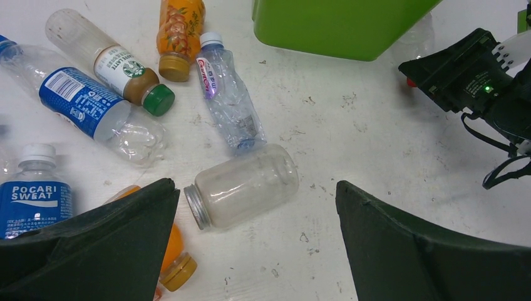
**Question:** What is the distance between the blue label at x=72, y=94 and the crushed orange-labelled bottle at x=180, y=264, measured point to point? Answer in a sentence.
**Answer:** From the blue label at x=72, y=94 to the crushed orange-labelled bottle at x=180, y=264 it is 22.5 centimeters.

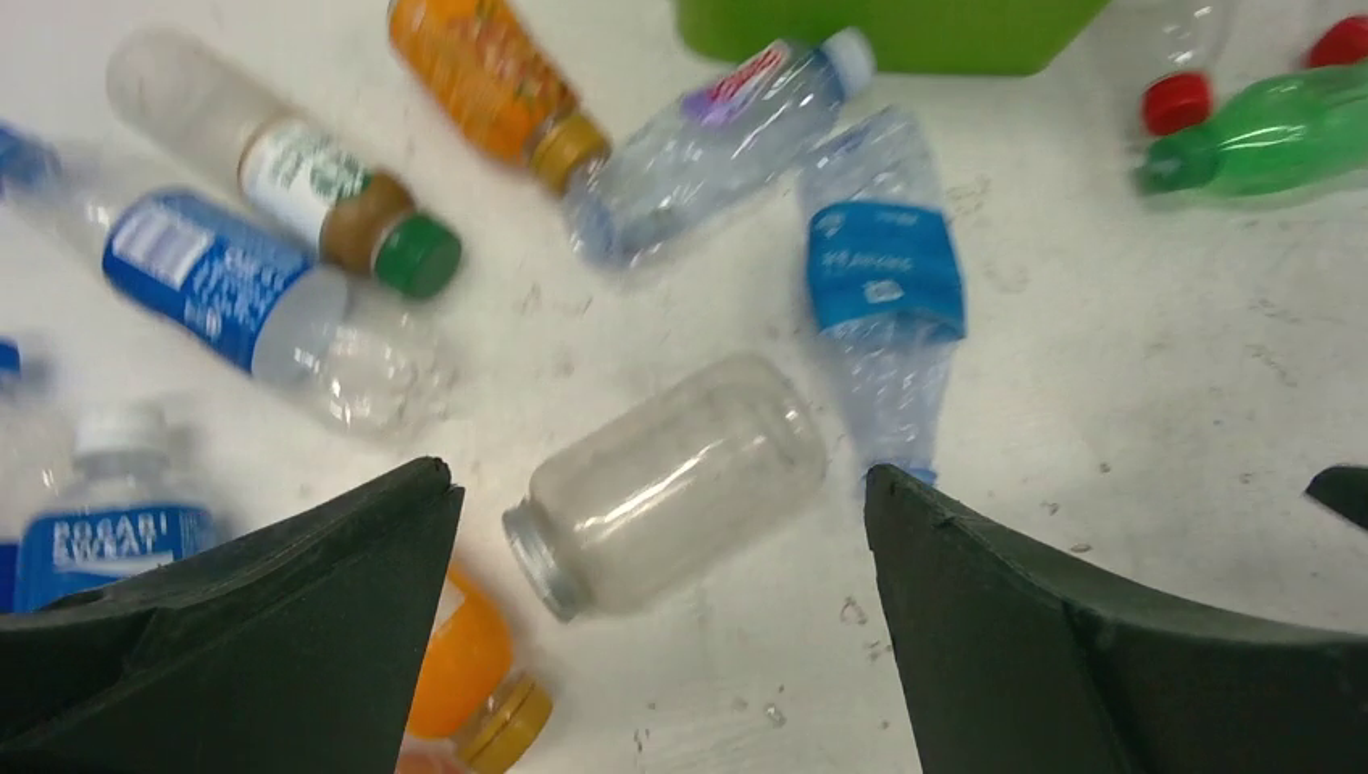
**Question:** What is the distance between the blue label at x=202, y=266 and the red cap at x=1175, y=105, measured point to point? Answer in a sentence.
**Answer:** From the blue label at x=202, y=266 to the red cap at x=1175, y=105 it is 47.6 centimeters.

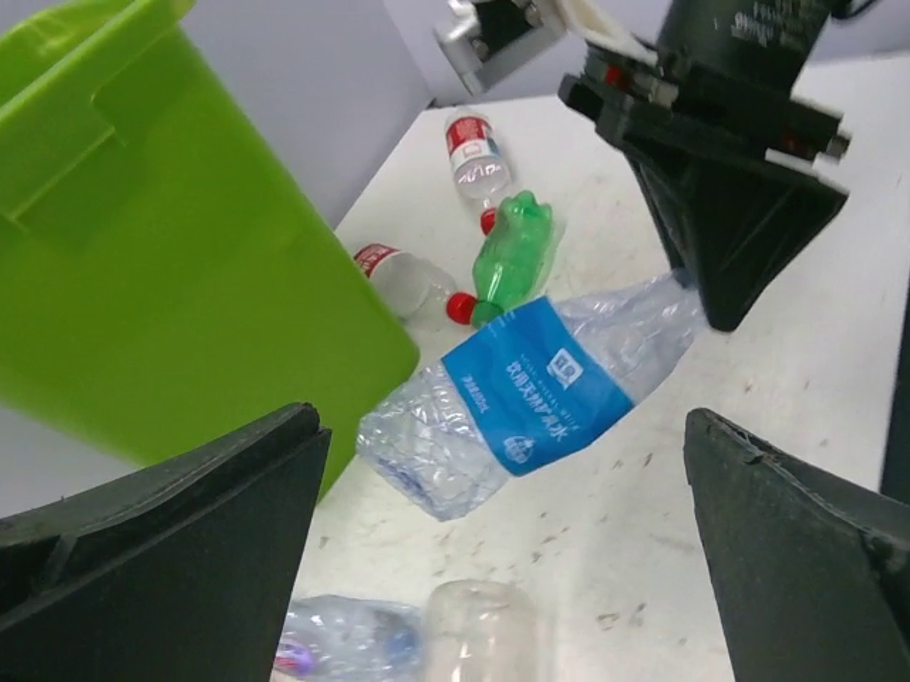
**Question:** What is the distance between the blue label at x=543, y=397 and the red cap at x=459, y=306, measured point to point? Answer in a sentence.
**Answer:** From the blue label at x=543, y=397 to the red cap at x=459, y=306 it is 34.6 centimeters.

